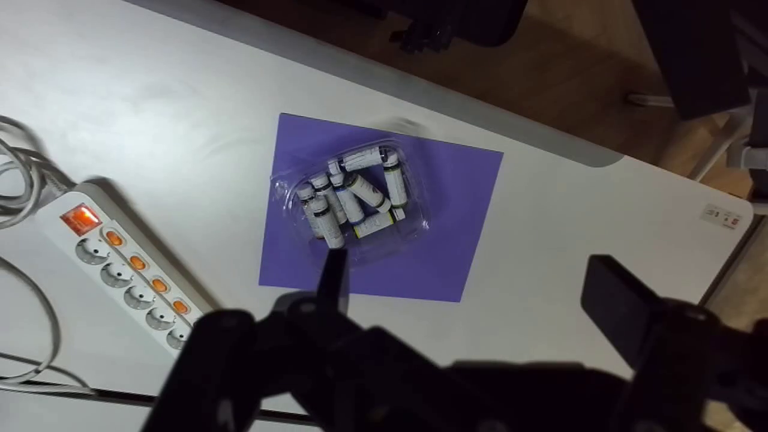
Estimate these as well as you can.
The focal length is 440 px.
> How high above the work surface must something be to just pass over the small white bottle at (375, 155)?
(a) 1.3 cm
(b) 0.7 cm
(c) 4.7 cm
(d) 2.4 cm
(d)
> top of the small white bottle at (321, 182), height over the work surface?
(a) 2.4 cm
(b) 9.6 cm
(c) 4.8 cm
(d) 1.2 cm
(a)
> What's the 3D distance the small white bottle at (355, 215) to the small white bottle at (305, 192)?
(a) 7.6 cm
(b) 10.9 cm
(a)
